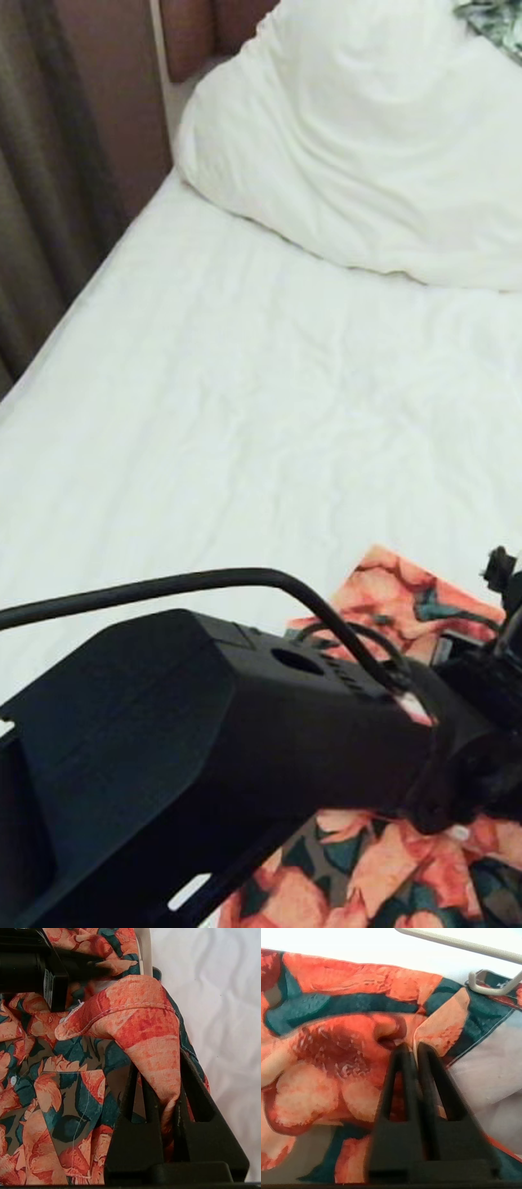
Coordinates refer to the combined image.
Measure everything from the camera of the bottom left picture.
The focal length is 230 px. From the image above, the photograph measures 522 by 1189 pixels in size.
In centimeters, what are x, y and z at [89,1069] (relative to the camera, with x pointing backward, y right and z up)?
(-23.2, -4.0, -1.1)

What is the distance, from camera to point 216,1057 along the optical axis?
0.242 metres

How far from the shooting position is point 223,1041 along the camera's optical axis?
245mm

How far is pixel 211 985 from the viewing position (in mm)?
271

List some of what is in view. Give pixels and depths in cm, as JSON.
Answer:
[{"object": "shirt", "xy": [52, 1091], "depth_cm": 24.8}]

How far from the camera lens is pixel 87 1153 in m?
0.198

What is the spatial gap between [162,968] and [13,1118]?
288 mm

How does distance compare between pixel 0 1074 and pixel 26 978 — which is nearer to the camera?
pixel 26 978

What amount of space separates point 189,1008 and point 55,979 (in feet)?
0.497

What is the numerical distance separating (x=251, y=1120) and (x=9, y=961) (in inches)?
11.21

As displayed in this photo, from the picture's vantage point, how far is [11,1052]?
37.1cm

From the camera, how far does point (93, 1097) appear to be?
0.218m

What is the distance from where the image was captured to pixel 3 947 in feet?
0.767

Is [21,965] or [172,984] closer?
[21,965]

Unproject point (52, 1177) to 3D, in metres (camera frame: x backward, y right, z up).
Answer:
(-0.259, -0.086, -0.132)

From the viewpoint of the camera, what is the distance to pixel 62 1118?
0.747ft

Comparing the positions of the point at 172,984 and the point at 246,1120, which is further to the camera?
the point at 172,984

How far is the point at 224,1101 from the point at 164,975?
17.9 cm
